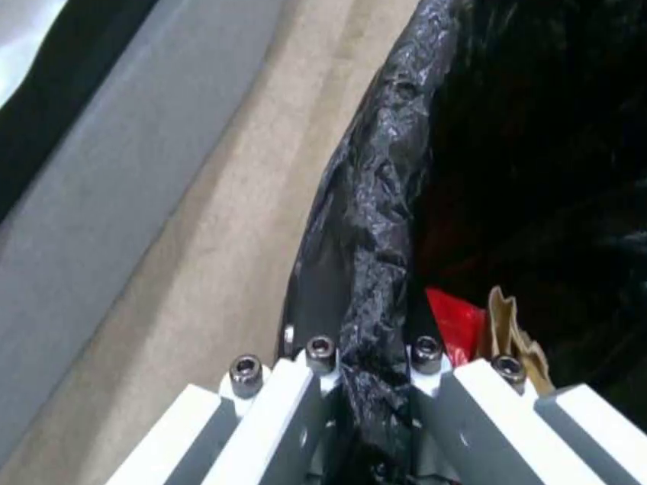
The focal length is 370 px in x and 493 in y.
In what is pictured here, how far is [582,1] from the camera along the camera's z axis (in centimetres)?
16.0

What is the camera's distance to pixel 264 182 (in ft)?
1.871

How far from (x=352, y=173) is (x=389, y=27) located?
660 millimetres

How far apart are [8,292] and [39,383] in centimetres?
11.4

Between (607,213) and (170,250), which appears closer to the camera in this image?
(607,213)

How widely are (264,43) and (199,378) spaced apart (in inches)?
18.03

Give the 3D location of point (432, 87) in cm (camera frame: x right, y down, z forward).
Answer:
(3.7, -3.9, 12.6)

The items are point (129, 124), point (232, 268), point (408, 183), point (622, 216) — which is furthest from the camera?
point (232, 268)

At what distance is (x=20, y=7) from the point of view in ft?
0.873

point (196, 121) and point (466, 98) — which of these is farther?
point (196, 121)

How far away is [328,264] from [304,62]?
625mm

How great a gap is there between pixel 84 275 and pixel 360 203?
450 millimetres

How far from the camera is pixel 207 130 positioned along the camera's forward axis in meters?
0.578

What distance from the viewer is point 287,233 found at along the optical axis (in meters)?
0.525

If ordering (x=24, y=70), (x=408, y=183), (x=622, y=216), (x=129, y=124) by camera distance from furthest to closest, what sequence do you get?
(x=129, y=124) > (x=24, y=70) > (x=622, y=216) > (x=408, y=183)

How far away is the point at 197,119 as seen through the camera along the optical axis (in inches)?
21.78

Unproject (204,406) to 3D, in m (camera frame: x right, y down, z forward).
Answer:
(-0.026, 0.027, 0.081)

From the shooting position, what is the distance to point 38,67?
32.0 cm

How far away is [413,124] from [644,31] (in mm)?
121

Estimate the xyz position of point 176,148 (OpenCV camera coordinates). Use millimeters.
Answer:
(-208, -100, 527)

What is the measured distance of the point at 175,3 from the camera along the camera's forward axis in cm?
47.2

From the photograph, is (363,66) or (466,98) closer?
(466,98)

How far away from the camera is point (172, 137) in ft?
1.690
